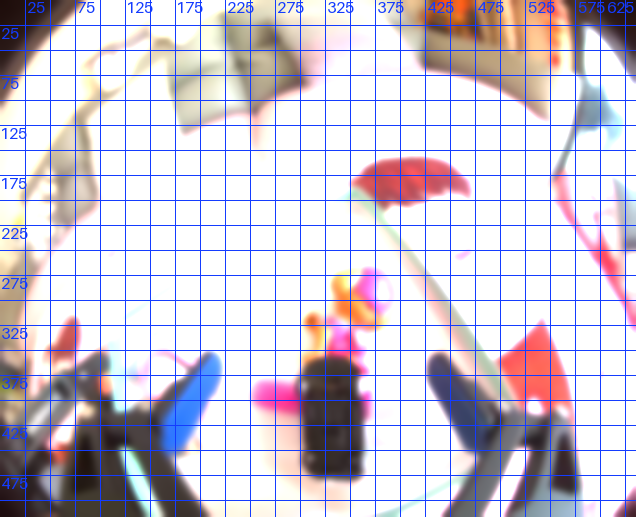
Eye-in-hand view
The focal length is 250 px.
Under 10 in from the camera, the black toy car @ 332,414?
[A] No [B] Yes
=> B
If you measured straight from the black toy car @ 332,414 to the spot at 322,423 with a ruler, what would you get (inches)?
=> 0.3 in
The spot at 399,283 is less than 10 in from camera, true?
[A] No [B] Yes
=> B
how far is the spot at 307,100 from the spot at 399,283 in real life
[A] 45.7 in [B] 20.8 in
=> B
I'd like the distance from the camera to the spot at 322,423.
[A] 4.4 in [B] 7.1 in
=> A
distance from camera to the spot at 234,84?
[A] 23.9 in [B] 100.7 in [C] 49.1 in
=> A
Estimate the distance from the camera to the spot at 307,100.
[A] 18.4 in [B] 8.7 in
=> A
